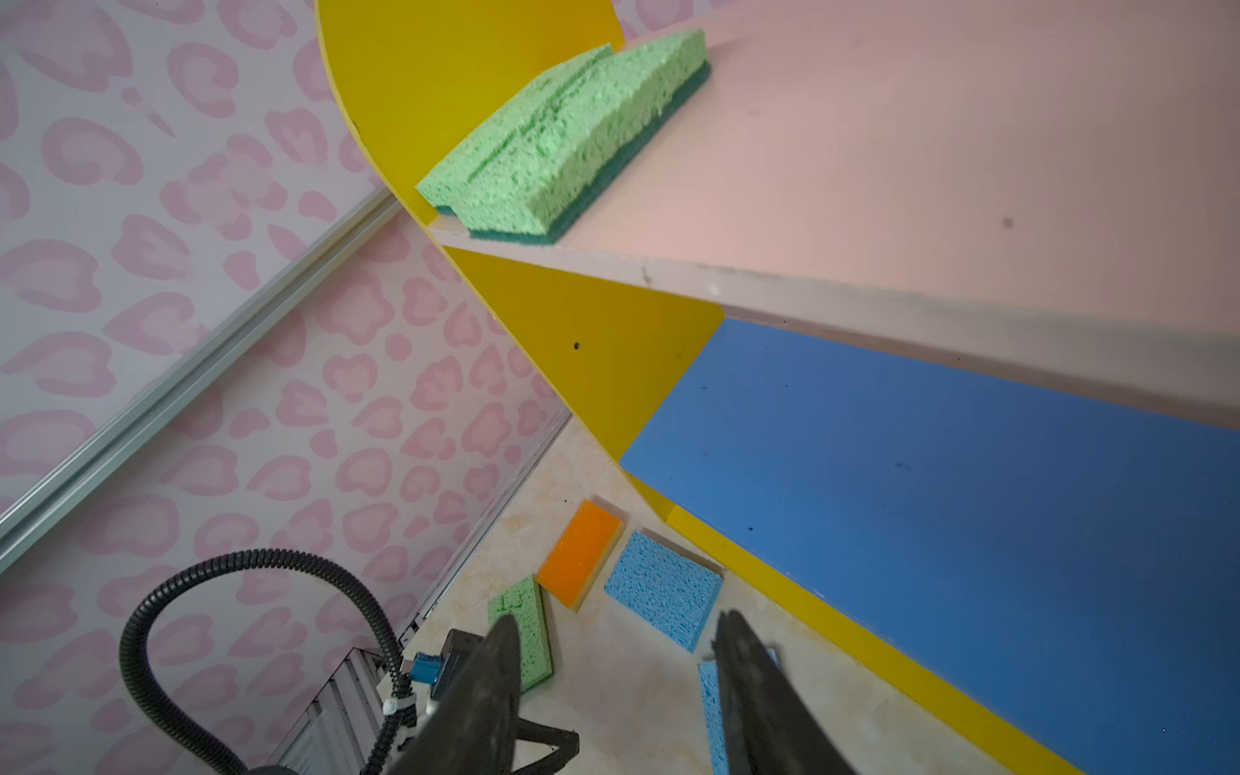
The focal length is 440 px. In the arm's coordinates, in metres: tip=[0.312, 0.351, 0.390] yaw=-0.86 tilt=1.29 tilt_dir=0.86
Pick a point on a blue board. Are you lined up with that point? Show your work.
Blue board: pixel (940, 503)
Spot straight below the gripper: (803, 767)
Error right in the image ≈ 0.127 m
Error up in the image ≈ 0.123 m
Image right, in the arm's axes = (cos(yaw), sin(yaw)) = (cos(-0.86), sin(-0.86)) = (0.652, -0.758)
Image up, in the arm's axes = (-sin(yaw), cos(yaw)) = (0.758, 0.652)
Move = error right × image right + error up × image up = 0.127 × (0.652, -0.758) + 0.123 × (0.758, 0.652) = (0.176, -0.016) m
New position = tip + move = (0.312, 0.351) + (0.176, -0.016) = (0.488, 0.335) m
Length of the move = √(0.176² + (-0.016)²) = 0.177 m
Lined up (within 0.02 m)? 0.177 ≥ 0.02, so no
